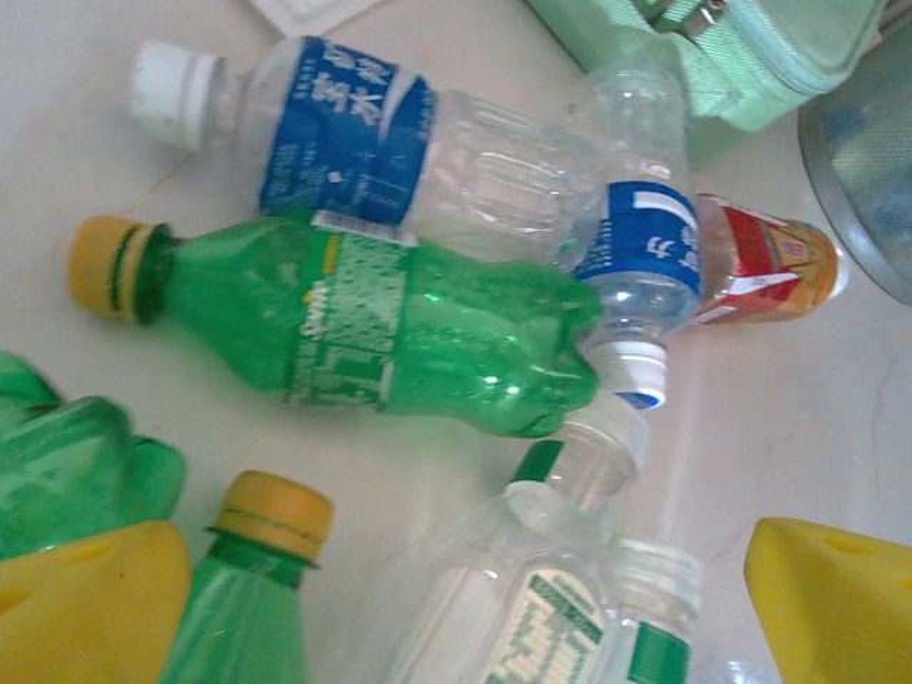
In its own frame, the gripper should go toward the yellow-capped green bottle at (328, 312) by 37 millimeters to the left and 12 millimeters up.
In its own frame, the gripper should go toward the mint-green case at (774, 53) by 153 millimeters to the right and 81 millimeters up.
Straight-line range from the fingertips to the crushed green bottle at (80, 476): 87 millimeters.
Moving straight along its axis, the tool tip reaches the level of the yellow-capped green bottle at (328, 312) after 73 millimeters.
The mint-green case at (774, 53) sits 273 millimeters from the camera.
